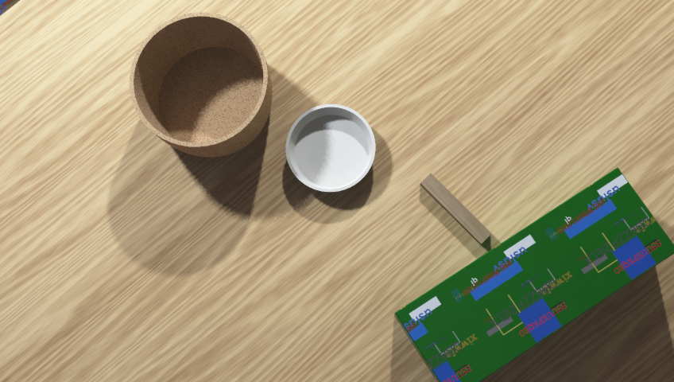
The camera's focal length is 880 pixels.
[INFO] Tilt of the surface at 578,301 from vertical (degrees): 90
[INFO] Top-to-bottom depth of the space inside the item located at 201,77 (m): 0.072
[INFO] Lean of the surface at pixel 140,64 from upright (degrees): 2
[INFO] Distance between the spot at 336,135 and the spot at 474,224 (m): 0.167
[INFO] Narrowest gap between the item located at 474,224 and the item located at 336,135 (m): 0.052
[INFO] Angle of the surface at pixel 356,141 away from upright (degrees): 90
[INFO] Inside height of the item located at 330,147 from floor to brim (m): 0.015
